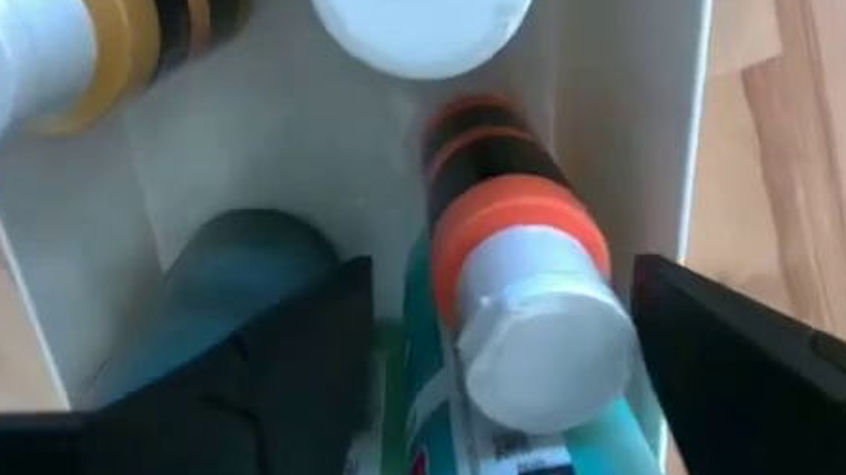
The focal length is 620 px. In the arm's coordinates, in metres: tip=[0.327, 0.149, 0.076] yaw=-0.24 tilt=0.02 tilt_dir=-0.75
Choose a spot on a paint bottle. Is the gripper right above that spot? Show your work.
Paint bottle: pixel (535, 318)
Going straight down, the gripper lands at: (519, 286)
Error right in the picture ≈ 0.000 m
Error up in the picture ≈ 0.004 m
Picture right, in the arm's axes = (cos(yaw), sin(yaw)) = (cos(-0.24), sin(-0.24)) = (0.971, -0.238)
Picture up, in the arm's axes = (-sin(yaw), cos(yaw)) = (0.238, 0.971)
Move = error right × picture right + error up × picture up = 0.000 × (0.971, -0.238) + 0.004 × (0.238, 0.971) = (0.001, 0.004) m
New position = tip + move = (0.327, 0.149) + (0.001, 0.004) = (0.328, 0.153) m
Length of the move = √(0.001² + 0.004²) = 0.004 m
Lined up (within 0.02 m)? 0.004 < 0.02, so yes
